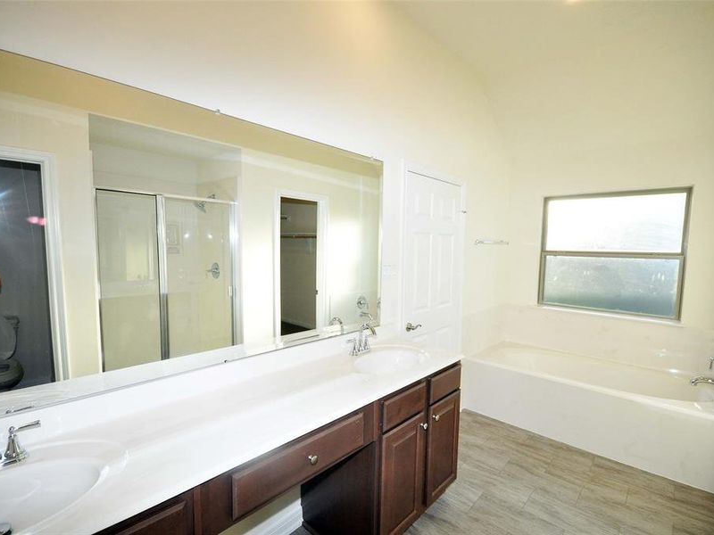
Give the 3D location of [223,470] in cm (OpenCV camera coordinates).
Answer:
(-36, 56, 93)

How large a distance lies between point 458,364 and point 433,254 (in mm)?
948

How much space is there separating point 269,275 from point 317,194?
0.55 meters

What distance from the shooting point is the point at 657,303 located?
117 inches

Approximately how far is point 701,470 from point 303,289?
2751mm

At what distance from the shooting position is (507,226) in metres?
3.69

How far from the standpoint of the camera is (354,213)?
6.84ft

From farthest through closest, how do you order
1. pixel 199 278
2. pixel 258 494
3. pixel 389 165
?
pixel 389 165 → pixel 199 278 → pixel 258 494

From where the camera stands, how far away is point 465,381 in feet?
10.3

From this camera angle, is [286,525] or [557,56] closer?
[286,525]

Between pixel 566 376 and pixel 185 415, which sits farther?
pixel 566 376

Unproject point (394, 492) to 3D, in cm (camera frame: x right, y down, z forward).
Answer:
(18, 104, 155)

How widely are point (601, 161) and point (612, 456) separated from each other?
2.53 metres

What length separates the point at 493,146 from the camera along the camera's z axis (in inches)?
130

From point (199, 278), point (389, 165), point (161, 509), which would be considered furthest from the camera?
point (389, 165)

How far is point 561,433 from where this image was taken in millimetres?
2594

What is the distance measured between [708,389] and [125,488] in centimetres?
367

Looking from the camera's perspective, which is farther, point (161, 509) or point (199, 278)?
point (199, 278)

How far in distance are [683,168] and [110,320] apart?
405cm

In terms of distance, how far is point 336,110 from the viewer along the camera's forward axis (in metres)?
1.85

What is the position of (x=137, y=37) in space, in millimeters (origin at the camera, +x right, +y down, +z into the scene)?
(-738, -780, 1156)

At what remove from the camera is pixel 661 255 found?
9.56 feet

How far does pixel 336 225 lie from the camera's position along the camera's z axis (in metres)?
2.02
